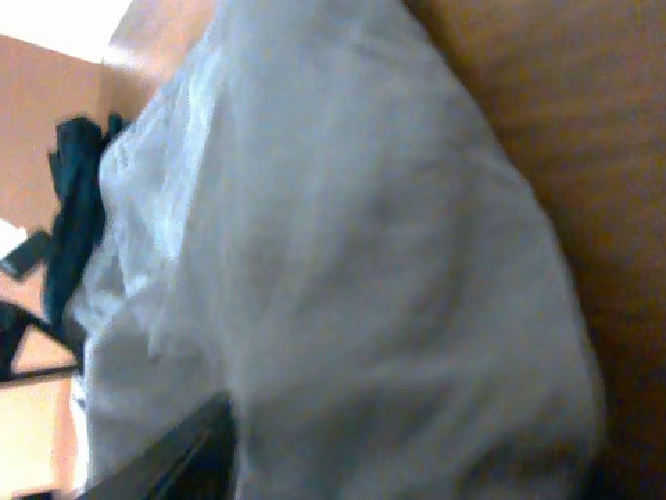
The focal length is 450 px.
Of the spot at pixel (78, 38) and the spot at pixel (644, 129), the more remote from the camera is the spot at pixel (78, 38).
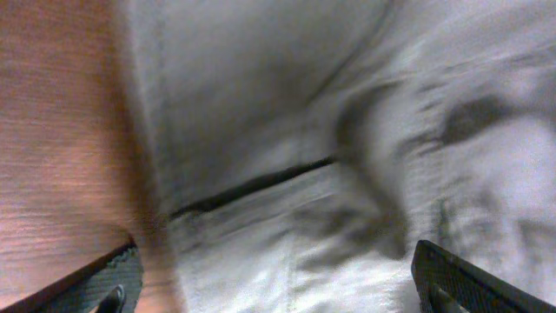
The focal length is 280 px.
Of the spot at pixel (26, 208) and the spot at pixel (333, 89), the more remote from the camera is the spot at pixel (333, 89).
